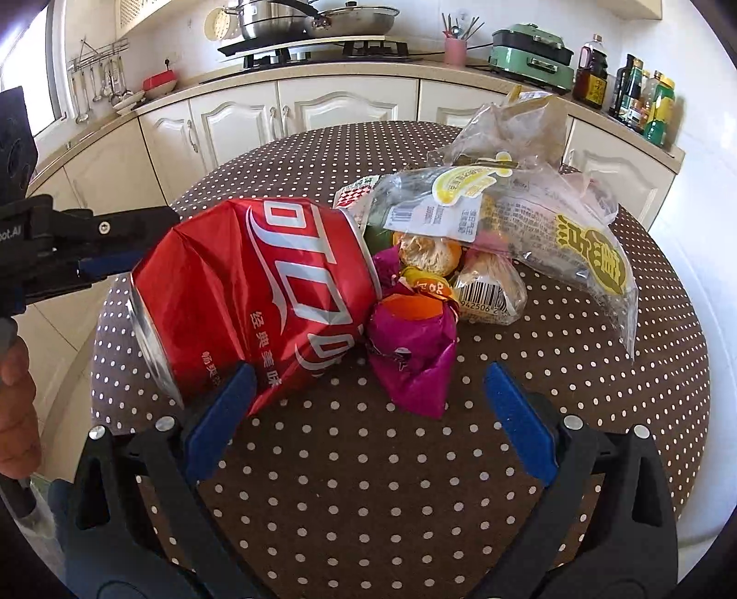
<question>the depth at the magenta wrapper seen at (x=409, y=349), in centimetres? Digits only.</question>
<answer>10.6</answer>
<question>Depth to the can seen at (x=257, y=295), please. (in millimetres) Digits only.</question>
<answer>96</answer>
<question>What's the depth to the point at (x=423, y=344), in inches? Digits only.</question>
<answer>4.1</answer>
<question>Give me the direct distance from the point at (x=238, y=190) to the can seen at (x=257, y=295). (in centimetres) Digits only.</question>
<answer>20.0</answer>
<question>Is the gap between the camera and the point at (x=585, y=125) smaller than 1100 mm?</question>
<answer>yes</answer>
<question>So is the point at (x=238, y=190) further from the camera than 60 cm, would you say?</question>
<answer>no</answer>
